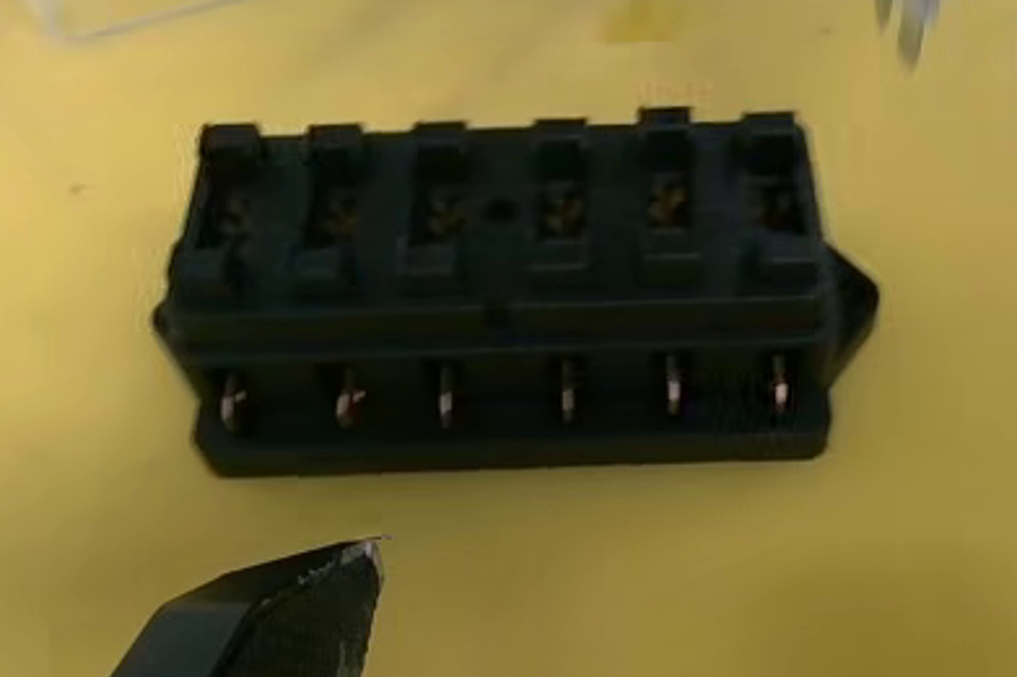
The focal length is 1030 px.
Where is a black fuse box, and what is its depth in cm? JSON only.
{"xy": [442, 291], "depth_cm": 14.4}
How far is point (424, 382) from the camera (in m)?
0.154
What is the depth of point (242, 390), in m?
0.155
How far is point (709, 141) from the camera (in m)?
0.157
